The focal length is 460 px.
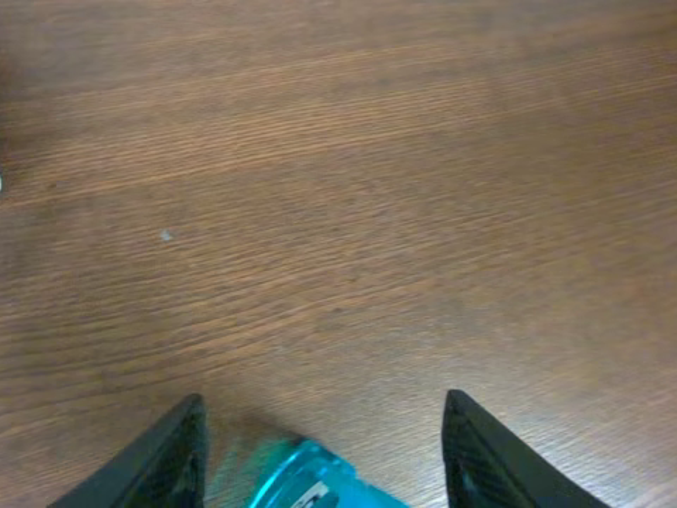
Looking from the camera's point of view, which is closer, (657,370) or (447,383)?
(447,383)

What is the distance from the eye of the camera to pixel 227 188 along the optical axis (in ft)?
0.843

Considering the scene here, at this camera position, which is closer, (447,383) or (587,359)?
(447,383)

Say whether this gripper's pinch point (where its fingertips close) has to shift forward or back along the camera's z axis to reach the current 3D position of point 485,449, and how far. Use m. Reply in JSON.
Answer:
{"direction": "back", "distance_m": 0.025}

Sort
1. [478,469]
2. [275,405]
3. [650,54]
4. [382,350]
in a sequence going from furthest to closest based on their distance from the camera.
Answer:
[650,54] > [382,350] > [275,405] > [478,469]

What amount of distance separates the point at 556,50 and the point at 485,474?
1.201 ft

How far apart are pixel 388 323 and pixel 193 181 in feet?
0.443

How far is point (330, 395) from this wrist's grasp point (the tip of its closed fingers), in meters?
0.151

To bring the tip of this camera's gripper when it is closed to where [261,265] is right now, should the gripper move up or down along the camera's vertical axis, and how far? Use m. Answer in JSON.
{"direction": "up", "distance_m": 0.027}

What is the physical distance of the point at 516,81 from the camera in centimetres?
33.2

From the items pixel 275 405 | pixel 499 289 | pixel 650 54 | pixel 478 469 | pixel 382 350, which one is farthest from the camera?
pixel 650 54

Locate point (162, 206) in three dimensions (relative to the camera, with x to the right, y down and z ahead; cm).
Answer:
(-9.5, -2.5, 24.5)

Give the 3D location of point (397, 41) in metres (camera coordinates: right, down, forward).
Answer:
(0.040, -0.146, 0.315)

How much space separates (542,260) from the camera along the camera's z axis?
11.63 inches

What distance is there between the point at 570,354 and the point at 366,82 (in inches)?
8.43

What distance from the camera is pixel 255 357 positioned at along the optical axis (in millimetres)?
236

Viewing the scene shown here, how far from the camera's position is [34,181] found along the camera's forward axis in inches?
9.15

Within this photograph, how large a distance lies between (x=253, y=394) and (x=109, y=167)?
0.472ft

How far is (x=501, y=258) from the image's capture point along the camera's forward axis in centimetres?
28.8

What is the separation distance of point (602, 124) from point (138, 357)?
0.349 meters

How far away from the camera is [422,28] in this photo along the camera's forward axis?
1.062 ft

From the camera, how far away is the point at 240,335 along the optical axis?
0.238m

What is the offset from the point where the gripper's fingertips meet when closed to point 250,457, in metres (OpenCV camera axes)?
(-0.040, 0.066, 0.128)

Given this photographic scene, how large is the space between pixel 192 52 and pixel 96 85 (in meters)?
0.059

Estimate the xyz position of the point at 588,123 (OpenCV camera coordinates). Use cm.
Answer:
(18.3, -9.6, 33.8)

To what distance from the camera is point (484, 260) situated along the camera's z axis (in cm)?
28.5

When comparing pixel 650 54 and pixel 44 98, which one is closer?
pixel 44 98
